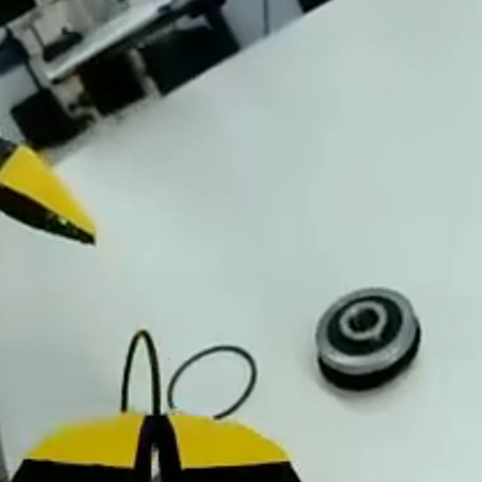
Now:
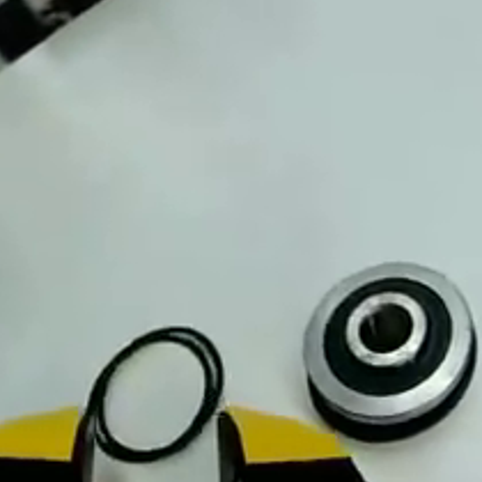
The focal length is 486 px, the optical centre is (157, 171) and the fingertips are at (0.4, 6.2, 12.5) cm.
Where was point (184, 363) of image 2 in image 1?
[227, 366]
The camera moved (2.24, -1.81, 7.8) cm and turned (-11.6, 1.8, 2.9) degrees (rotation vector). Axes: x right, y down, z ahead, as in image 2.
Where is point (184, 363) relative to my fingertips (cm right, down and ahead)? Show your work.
In image 1: (227, 366)
Lens distortion: large, but it mostly cancels out here
Without the rotation = (227, 366) rotated by (11.6, -1.8, -2.9) degrees = (215, 255)
Parallax in y = 255 - 363 = -108 px
Pixels from centre = 255 - 171 = 84 px
Depth = (focal length * move down - pixels from centre * move ahead) / parallax = (486 * (-1.81) - 84 * 7.8) / (-108) = (-879.66 - 655.2) / (-108) = -1534.86 / (-108) = 14.2 cm
Right of the camera ~ 0.8 cm
Down from the camera ~ 6.0 cm
Offset = (right, down, depth) - fingertips = (0.8, 6.0, 14.2) - (0.4, 6.2, 12.5) = (0.4, -0.2, 1.7) cm
Is that point where the fingertips would close? no
